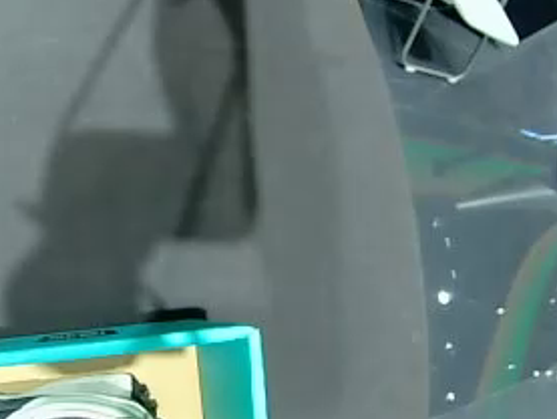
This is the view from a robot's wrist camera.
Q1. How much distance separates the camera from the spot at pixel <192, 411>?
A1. around 346mm

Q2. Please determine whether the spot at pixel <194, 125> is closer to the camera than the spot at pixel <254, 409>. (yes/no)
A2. no

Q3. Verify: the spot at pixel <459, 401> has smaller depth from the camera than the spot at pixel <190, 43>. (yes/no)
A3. no

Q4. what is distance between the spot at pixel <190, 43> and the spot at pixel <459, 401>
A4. around 1643mm

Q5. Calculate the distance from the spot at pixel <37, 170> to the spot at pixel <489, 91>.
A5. around 2204mm

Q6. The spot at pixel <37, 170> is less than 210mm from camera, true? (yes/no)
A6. no

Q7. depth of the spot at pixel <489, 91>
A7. around 1984mm

